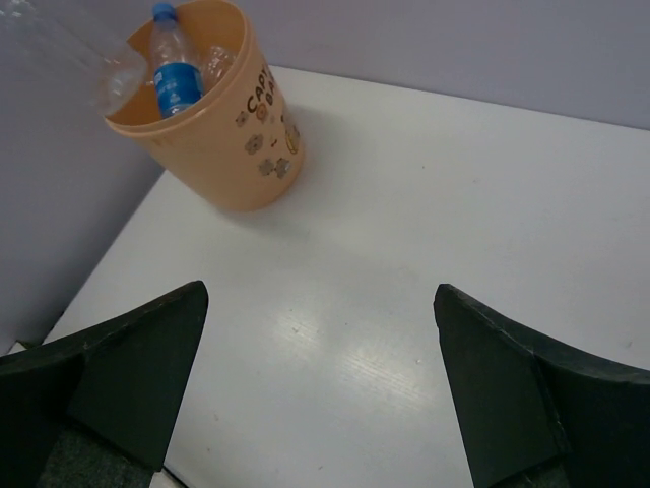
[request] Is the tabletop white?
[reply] Yes, it is white.
[request] distance gripper fingertips→the bin @ x=236, y=151? I need it in cm. Answer in JSON.
[reply] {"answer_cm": 43.6}
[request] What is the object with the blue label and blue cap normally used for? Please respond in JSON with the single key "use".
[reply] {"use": "holding drinking water or another beverage"}
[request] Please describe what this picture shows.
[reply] Two dark gripper fingers extend over a white surface, on which a round, light orange container holding plastic bottles stands near a plain wall.
